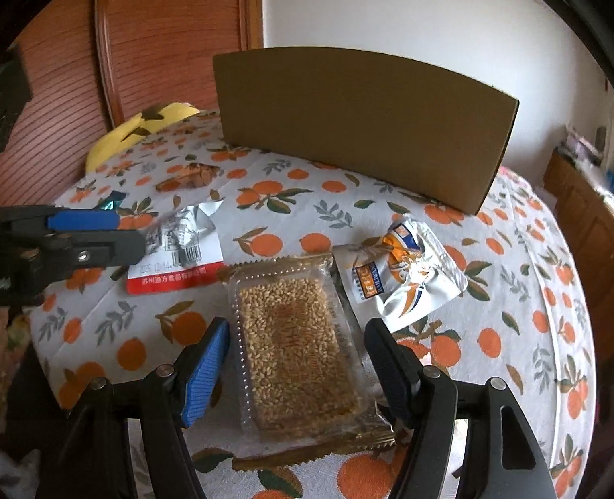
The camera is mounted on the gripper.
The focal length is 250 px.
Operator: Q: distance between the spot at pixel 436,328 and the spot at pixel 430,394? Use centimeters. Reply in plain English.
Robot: It's about 7.1 cm.
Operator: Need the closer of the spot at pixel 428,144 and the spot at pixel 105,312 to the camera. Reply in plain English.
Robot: The spot at pixel 105,312 is the nearer one.
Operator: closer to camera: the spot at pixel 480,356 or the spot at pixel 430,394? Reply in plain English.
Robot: The spot at pixel 430,394, I think.
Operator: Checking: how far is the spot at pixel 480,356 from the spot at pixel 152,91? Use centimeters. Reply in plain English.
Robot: Around 100.2 cm, point to point.
